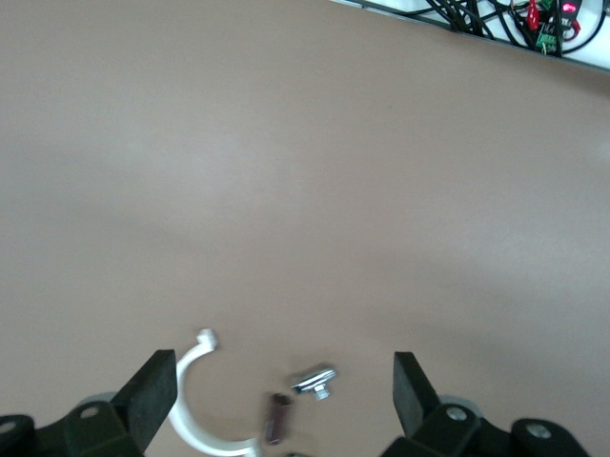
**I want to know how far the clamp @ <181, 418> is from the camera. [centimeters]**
Approximately 52.8 centimeters.

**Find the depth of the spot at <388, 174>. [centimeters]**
Approximately 50.5 centimeters.

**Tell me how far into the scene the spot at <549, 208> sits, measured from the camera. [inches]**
Approximately 19.4 inches.

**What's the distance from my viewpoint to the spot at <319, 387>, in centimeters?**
Approximately 51.1 centimeters.

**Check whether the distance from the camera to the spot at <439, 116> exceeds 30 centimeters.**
Yes.

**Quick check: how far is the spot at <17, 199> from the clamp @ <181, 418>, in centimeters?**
Approximately 40.5 centimeters.

